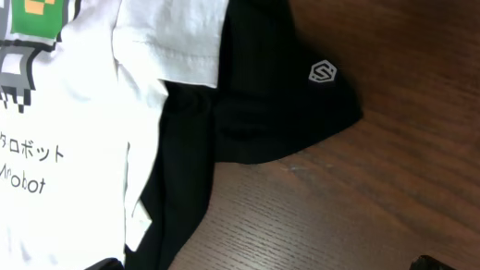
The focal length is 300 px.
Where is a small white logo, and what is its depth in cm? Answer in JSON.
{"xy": [324, 70], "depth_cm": 20.6}
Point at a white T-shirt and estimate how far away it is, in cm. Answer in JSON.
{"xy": [68, 93], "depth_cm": 21.8}
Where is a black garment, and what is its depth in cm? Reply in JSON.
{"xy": [248, 123], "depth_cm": 21.1}
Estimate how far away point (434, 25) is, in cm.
20.2
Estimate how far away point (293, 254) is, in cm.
23.0
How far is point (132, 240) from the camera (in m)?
0.240
